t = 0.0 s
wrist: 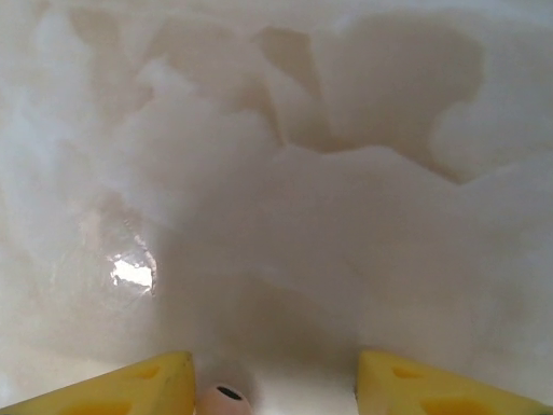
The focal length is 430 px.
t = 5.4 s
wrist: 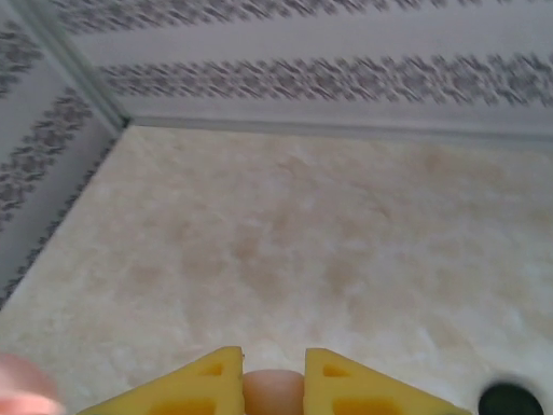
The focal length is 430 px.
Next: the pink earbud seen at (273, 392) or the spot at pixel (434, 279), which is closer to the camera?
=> the pink earbud seen at (273, 392)
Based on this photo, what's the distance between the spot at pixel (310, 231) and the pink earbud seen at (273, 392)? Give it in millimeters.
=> 449 millimetres
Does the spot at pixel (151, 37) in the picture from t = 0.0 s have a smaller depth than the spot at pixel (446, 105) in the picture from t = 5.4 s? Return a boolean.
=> true
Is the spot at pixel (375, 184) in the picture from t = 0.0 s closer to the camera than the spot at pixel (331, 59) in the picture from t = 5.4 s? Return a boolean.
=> true
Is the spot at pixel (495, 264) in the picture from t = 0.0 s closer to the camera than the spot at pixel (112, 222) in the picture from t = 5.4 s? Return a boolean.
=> true
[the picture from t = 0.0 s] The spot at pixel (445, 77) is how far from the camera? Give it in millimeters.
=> 75 millimetres
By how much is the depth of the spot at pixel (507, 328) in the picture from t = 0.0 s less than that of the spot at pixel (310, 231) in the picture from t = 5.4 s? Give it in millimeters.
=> 451 millimetres
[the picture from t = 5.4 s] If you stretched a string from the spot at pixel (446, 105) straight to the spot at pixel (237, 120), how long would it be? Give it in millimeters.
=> 334 millimetres
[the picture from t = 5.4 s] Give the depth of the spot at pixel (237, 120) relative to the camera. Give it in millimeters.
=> 720 millimetres
